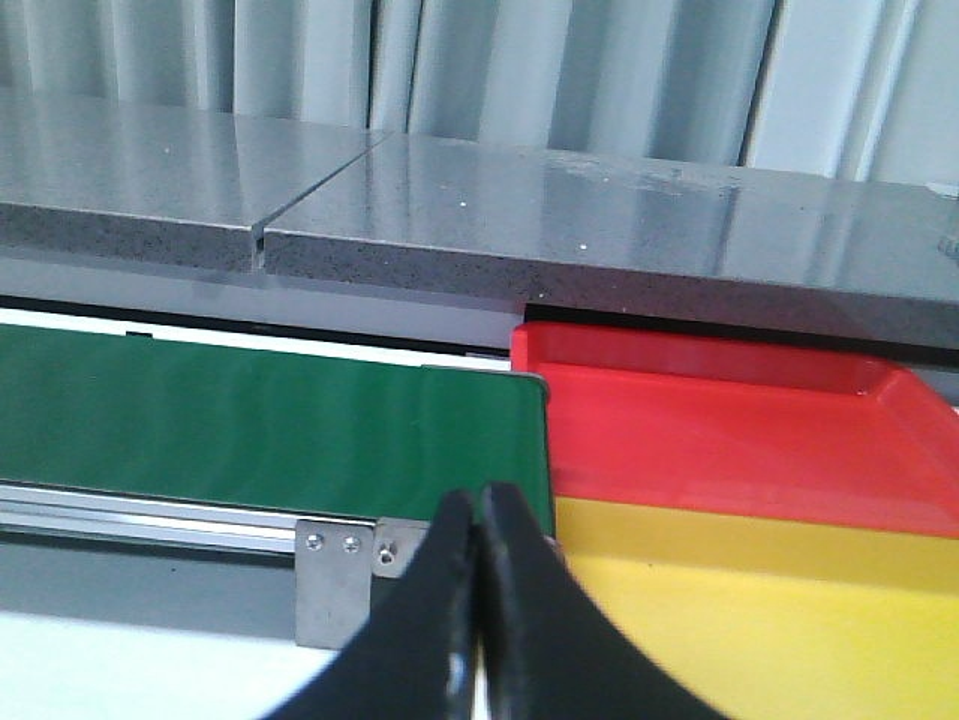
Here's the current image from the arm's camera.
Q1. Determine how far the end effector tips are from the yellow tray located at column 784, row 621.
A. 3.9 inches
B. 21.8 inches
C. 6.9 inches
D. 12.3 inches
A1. D. 12.3 inches

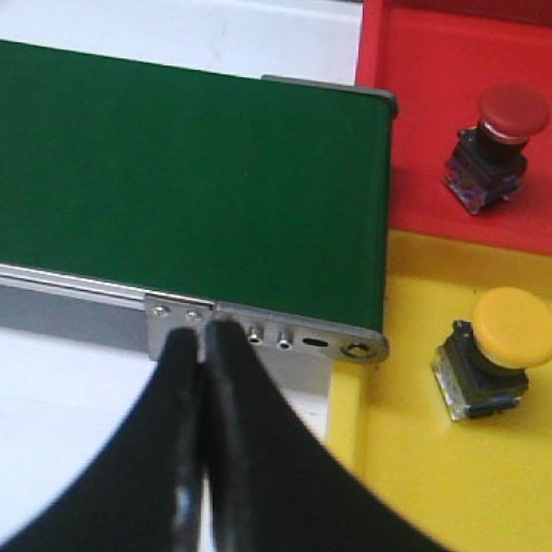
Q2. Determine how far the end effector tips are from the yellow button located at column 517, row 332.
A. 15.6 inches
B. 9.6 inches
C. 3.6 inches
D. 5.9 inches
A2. B. 9.6 inches

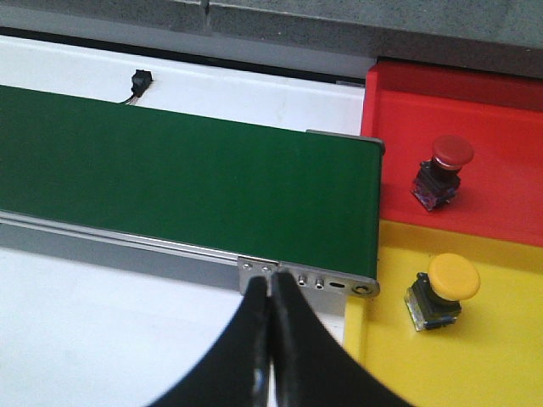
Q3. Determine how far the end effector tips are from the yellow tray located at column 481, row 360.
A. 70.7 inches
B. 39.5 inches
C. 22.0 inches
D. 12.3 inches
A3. D. 12.3 inches

